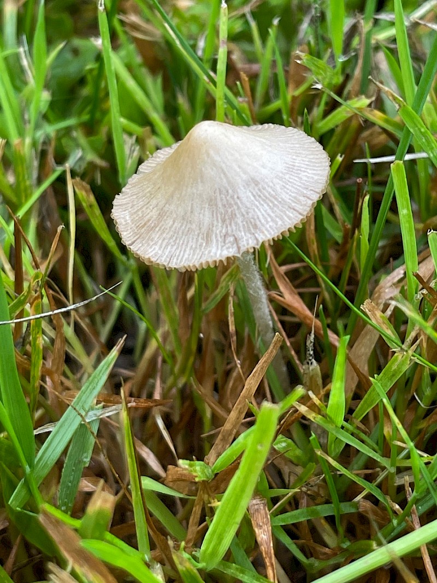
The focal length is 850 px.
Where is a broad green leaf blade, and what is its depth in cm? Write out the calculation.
Position in the image: (240, 488)
Edge pixels: (206, 568), (275, 405)
Span in pixels = √((275 − 206)² + (568 − 405)²) = 177 px
Physical span ≈ 1.8 cm
Depth = focal length × physical span ÷ span in pixels = 850 × 1.8 ÷ 177 = 8.6 cm
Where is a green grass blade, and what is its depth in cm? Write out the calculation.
Position in the image: (135, 486)
Edge pixels: (122, 390), (147, 559)
Span in pixels = √((147 − 122)² + (559 − 390)²) = 171 px
Physical span ≈ 1.9 cm
Depth = focal length × physical span ÷ span in pixels = 850 × 1.9 ÷ 171 = 9.4 cm
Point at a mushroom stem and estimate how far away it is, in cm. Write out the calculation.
Position in the image: (261, 311)
Edge pixels: (244, 251), (285, 390)
Span in pixels = √((285 − 244)² + (390 − 251)²) = 145 px
Physical span ≈ 2.0 cm
Depth = focal length × physical span ÷ span in pixels = 850 × 2.0 ÷ 145 = 11.7 cm
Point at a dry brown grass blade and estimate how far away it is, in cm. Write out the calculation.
Position in the image: (242, 402)
Edge pixels: (210, 464), (278, 334)
Span in pixels = √((278 − 210)² + (464 − 334)²) = 147 px
Physical span ≈ 1.7 cm
Depth = focal length × physical span ÷ span in pixels = 850 × 1.7 ÷ 147 = 9.8 cm
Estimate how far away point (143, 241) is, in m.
0.104
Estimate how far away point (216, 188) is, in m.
0.102
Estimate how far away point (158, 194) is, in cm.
10.7
